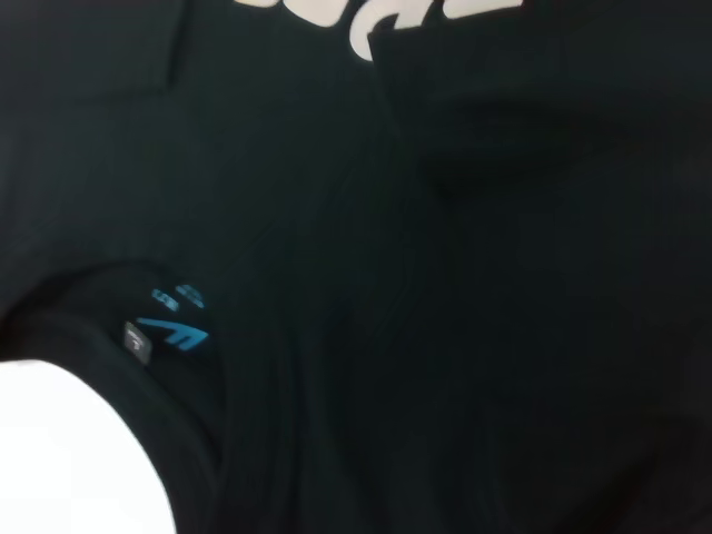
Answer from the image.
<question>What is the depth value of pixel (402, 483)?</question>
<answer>9.2 inches</answer>
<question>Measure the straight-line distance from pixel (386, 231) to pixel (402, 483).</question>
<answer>3.7 inches</answer>
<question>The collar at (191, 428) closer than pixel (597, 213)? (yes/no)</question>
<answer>No</answer>
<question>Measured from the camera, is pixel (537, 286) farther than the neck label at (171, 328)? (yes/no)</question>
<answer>No</answer>
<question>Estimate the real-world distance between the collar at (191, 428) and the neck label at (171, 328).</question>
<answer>1.8 inches</answer>
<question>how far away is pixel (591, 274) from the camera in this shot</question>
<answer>8.8 inches</answer>
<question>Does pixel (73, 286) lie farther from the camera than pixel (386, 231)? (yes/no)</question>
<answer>Yes</answer>
